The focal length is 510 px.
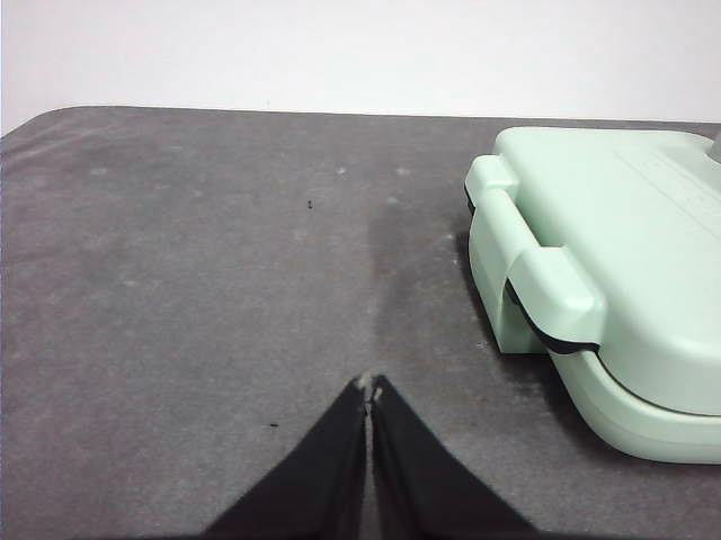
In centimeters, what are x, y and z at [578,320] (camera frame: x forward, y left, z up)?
(21.7, -8.9, -2.1)

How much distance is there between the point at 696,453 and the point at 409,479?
0.19 m

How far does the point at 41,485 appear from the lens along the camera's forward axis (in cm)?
22.1

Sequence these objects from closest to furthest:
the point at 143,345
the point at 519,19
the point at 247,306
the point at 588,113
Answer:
1. the point at 143,345
2. the point at 247,306
3. the point at 519,19
4. the point at 588,113

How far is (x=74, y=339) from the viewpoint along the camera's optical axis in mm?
298

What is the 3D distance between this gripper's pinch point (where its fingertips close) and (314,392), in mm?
156

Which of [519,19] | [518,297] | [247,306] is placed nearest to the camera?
[518,297]

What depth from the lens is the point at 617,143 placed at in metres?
0.36

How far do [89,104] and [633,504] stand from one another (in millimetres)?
719

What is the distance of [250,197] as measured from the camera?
46.1 cm

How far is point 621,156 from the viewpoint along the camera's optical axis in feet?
1.10

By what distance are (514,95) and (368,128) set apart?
0.689 feet

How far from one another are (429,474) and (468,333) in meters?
0.24

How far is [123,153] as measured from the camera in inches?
20.98

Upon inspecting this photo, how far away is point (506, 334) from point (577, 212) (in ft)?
0.25

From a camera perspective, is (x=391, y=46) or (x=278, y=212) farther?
(x=391, y=46)

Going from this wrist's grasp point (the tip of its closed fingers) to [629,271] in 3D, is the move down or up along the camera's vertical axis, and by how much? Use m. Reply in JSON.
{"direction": "up", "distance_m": 0.029}

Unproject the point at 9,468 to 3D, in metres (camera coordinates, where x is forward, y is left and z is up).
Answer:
(0.227, 0.160, -0.088)

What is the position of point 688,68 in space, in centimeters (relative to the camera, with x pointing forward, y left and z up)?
(67.9, -42.4, 26.9)

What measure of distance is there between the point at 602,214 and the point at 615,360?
8.9 cm

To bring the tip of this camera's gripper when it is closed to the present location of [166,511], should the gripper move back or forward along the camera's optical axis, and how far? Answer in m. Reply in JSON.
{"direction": "forward", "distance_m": 0.091}

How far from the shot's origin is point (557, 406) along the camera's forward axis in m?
0.27

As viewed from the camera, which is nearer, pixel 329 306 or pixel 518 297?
pixel 518 297

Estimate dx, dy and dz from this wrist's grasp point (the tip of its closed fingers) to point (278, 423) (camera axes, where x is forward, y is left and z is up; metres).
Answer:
(0.131, 0.046, -0.046)

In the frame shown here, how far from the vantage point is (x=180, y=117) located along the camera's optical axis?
64.2cm

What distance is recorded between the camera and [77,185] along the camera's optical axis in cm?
46.6

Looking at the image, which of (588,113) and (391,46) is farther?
(588,113)
